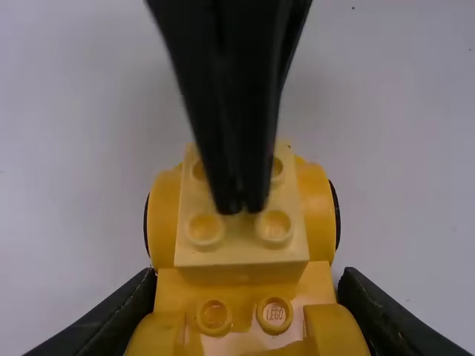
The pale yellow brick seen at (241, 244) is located 3 centimetres from the end effector's fingertips.
